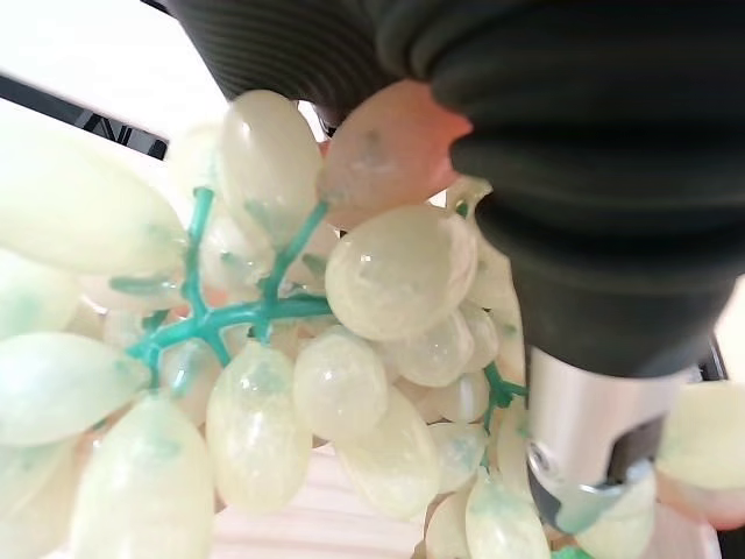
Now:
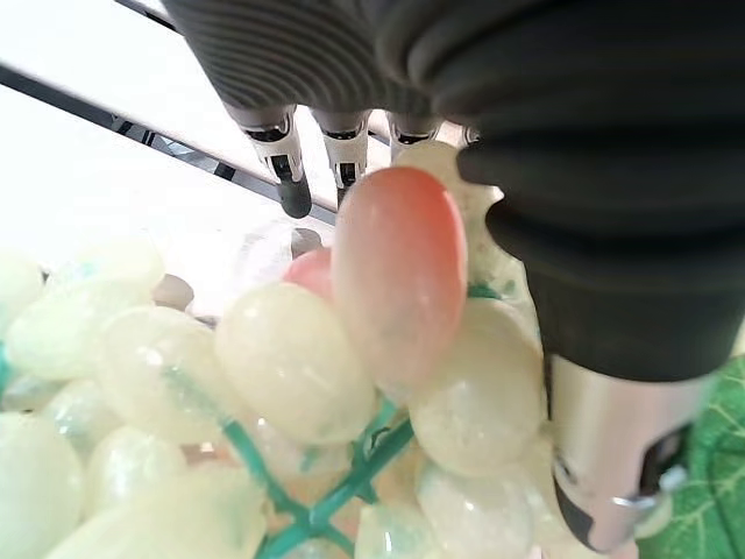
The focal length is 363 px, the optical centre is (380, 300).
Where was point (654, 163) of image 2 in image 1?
on the gripper
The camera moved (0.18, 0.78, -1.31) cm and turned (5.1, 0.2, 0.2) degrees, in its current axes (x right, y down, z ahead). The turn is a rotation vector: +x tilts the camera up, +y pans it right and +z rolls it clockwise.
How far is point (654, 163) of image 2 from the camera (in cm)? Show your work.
Same point in image 1: it moves with the camera, so can't triangulate
Depth ≈ 4.2 cm
